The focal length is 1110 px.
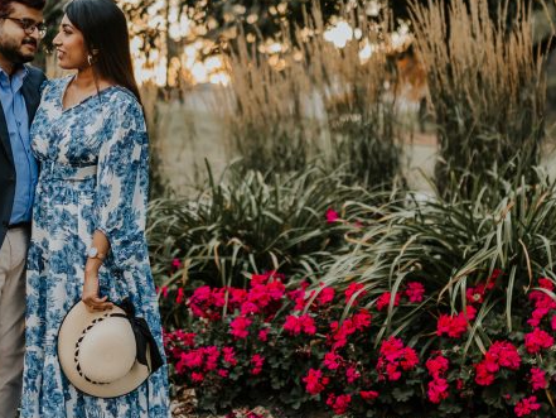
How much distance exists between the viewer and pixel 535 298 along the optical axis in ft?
16.2

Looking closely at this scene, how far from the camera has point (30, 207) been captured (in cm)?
394

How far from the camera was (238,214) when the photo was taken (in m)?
6.03

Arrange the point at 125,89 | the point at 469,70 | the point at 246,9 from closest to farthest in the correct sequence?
1. the point at 125,89
2. the point at 469,70
3. the point at 246,9

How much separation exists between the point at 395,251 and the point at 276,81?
6.71ft

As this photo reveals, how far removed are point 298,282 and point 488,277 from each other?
95 centimetres

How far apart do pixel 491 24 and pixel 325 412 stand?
2.46m

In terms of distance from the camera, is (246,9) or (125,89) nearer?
(125,89)

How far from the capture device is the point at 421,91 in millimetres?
7120

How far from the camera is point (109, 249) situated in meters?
3.78

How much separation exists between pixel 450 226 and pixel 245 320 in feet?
3.58

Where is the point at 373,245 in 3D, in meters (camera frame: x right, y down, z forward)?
(0.47, 0.18, 5.45)

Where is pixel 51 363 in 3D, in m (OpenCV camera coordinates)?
(-0.79, 0.54, 3.87)

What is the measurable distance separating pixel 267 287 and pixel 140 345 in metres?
1.64

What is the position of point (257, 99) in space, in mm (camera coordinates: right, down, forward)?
(-126, -687, 6928)

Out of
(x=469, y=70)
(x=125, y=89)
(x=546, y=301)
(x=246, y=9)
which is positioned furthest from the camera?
(x=246, y=9)

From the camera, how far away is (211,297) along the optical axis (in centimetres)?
545

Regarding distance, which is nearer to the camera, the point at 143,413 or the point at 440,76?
the point at 143,413

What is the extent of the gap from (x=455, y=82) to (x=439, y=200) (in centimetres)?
80

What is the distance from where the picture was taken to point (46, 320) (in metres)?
3.90

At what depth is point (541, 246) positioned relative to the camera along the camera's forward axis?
17.3 feet

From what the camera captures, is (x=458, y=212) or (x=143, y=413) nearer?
(x=143, y=413)

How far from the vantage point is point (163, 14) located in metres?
10.9
